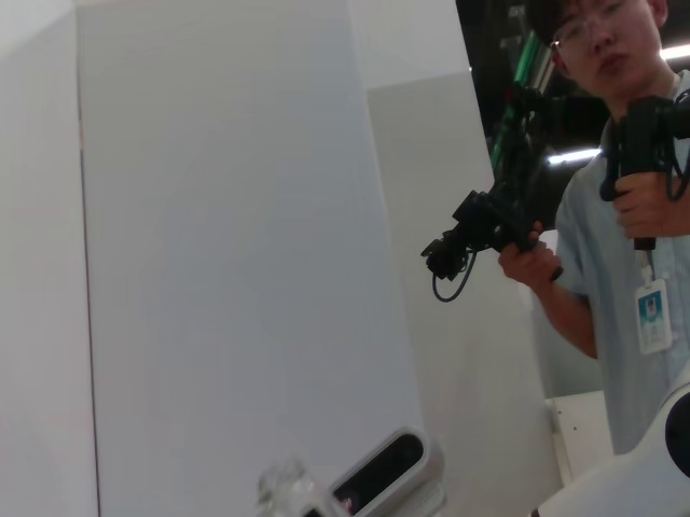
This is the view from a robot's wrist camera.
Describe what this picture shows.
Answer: A person in a light blue shirt stands at the right holding black handheld devices beside large white panels, with parts of white robotic equipment at the bottom.
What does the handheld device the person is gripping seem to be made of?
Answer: Black plastic and metal
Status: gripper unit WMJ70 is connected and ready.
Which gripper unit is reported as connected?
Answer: WMJ70
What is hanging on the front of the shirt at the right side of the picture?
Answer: An ID badge
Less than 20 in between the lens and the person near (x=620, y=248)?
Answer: no
